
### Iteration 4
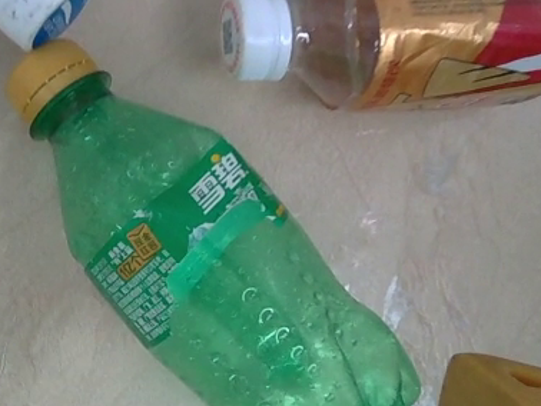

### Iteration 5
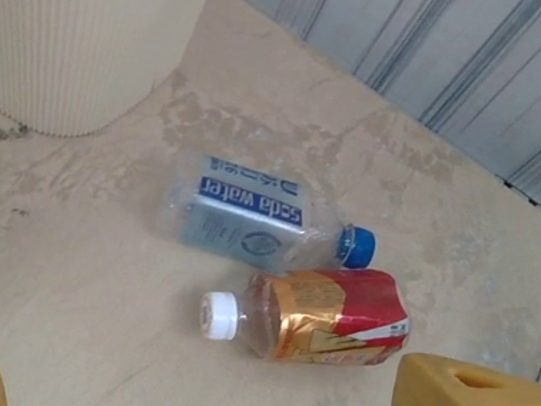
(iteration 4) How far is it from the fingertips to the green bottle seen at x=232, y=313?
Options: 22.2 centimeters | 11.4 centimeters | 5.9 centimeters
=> 5.9 centimeters
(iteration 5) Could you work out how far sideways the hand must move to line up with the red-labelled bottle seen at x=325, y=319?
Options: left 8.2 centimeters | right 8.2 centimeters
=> right 8.2 centimeters
